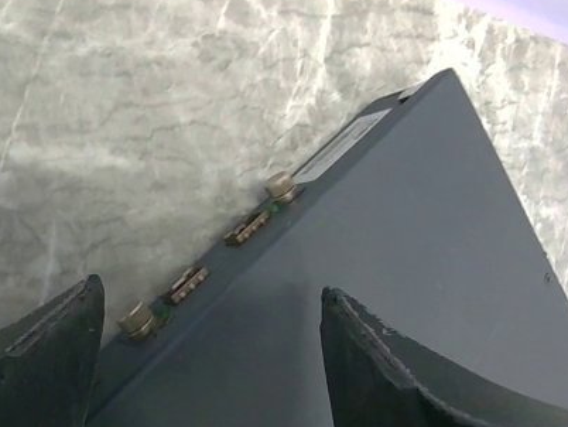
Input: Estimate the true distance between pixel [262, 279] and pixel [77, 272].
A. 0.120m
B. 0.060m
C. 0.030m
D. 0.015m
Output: B
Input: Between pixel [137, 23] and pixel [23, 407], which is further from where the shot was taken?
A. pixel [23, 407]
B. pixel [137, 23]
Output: B
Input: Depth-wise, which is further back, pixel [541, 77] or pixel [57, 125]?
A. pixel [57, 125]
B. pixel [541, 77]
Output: B
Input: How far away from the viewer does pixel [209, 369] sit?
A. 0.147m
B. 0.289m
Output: A
